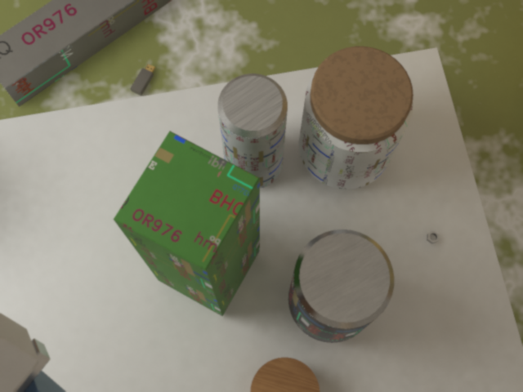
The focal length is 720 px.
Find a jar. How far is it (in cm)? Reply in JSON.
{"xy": [354, 116], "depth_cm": 54.8}
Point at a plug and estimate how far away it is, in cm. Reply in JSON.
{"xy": [142, 80], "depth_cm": 68.3}
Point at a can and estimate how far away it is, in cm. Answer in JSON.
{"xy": [340, 285], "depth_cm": 52.1}
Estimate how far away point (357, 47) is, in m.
0.565
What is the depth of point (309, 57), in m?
0.699
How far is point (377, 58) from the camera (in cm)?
56.2
